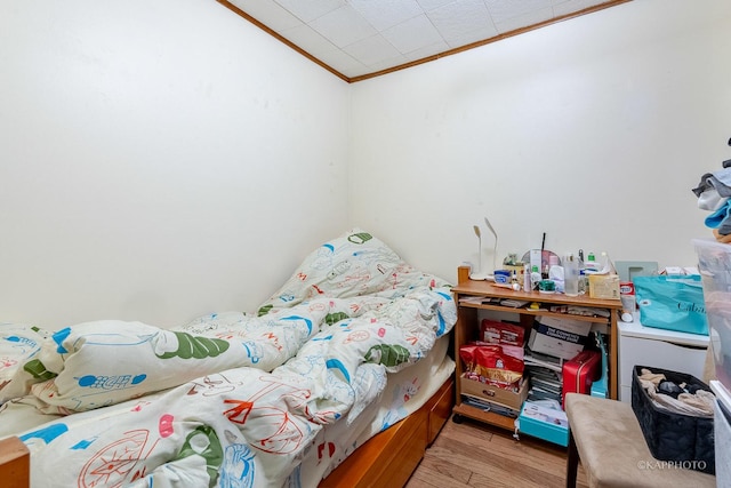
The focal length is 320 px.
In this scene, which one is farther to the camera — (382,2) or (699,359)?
(382,2)

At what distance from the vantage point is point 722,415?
25.5 inches

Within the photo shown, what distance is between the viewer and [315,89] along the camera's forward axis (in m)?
2.41

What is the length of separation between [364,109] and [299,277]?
153 centimetres

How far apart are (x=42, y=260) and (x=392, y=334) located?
138 cm

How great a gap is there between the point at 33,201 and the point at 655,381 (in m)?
2.25

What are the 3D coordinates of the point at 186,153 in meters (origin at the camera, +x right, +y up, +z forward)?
(-0.90, 0.46, 1.64)

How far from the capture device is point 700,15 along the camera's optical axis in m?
1.62

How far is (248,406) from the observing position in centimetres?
75

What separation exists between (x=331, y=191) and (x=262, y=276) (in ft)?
2.99

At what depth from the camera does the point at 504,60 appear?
2094mm

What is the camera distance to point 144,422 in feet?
2.24

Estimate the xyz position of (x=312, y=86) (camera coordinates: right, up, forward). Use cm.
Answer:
(-39, 116, 238)

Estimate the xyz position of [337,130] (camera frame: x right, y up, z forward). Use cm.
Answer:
(-23, 92, 263)

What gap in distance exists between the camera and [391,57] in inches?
93.2

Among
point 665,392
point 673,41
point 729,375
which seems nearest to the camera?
point 729,375

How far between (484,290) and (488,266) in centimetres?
44

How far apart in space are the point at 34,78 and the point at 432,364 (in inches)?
82.0

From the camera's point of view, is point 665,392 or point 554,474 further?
point 554,474

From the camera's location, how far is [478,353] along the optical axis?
1.85 metres

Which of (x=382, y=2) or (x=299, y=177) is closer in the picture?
(x=382, y=2)

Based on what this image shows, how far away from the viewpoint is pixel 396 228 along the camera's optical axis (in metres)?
2.54

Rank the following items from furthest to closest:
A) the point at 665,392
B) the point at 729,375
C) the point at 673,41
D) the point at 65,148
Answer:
the point at 673,41, the point at 65,148, the point at 665,392, the point at 729,375
